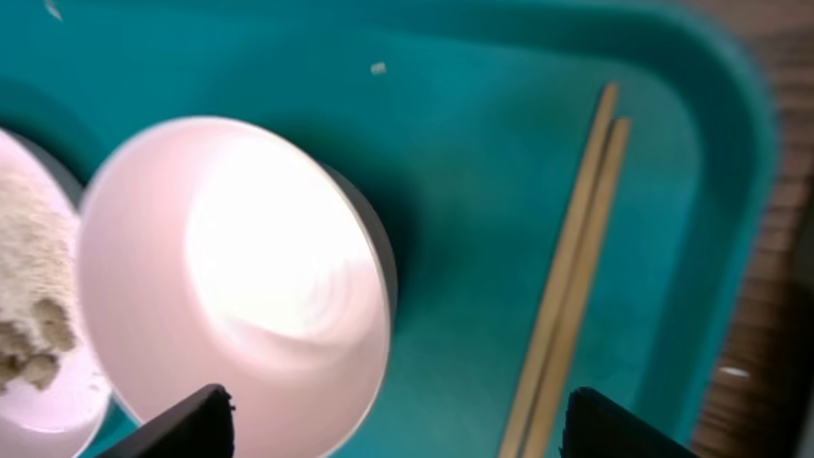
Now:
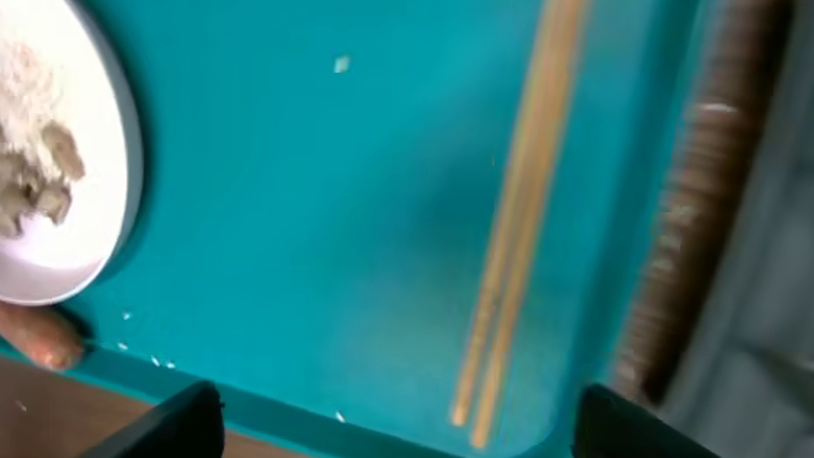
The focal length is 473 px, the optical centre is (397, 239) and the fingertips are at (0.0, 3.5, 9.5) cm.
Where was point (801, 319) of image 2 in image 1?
out of view
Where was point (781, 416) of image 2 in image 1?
out of view
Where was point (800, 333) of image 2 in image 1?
out of view
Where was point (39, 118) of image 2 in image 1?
[34, 292]
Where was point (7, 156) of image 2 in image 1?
out of view
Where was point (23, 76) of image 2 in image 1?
[22, 251]
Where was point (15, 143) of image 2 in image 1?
[5, 314]
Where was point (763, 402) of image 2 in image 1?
out of view
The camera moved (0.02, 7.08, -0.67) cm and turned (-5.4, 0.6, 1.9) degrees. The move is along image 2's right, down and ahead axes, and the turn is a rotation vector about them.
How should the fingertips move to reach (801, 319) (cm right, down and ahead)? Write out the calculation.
In image 1: out of view, so can't triangulate
Depth ≈ 14.8 cm
Right of the camera ≈ 12.8 cm
Down from the camera ≈ 2.5 cm
Offset = (right, down, depth) - fingertips = (12.8, 2.5, 14.8) - (0.0, 3.5, 9.5) = (12.8, -1.0, 5.3) cm
Between the fingers? no
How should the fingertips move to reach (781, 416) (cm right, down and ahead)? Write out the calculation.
In image 1: out of view, so can't triangulate
Depth ≈ 16.2 cm
Right of the camera ≈ 13.3 cm
Down from the camera ≈ 6.2 cm
Offset = (right, down, depth) - fingertips = (13.3, 6.2, 16.2) - (0.0, 3.5, 9.5) = (13.3, 2.7, 6.7) cm
Between the fingers? no
